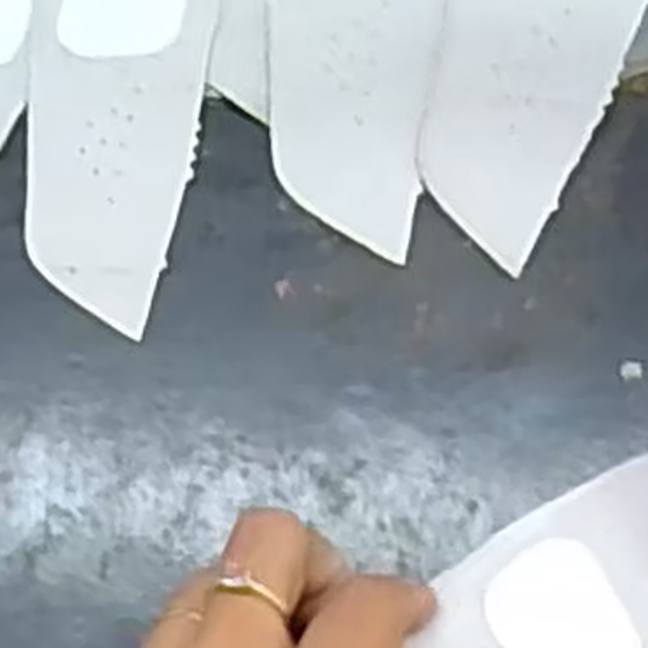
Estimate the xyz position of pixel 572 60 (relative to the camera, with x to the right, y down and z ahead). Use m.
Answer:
(0.072, -0.077, 0.394)

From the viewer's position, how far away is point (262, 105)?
39.7 cm

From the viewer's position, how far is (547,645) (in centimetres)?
33.4

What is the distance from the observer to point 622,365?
38.0 cm

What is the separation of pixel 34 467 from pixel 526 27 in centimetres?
19.2

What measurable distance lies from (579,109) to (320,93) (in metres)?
0.075

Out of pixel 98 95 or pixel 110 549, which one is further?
pixel 98 95

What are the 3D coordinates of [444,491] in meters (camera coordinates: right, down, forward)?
(0.032, 0.046, 0.365)

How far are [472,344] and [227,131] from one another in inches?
3.81

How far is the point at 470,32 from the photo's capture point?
39.6cm

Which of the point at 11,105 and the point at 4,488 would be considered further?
the point at 11,105

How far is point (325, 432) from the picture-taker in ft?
1.216

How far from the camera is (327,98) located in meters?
0.395

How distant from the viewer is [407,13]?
398 mm

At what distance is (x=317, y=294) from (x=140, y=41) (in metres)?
0.097

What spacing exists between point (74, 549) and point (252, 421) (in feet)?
0.200

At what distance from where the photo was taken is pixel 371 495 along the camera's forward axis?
36.5 centimetres

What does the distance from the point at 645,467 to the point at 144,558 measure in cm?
13.3

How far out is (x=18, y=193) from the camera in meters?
0.392

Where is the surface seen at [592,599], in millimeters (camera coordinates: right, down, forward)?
(67, 69, 341)
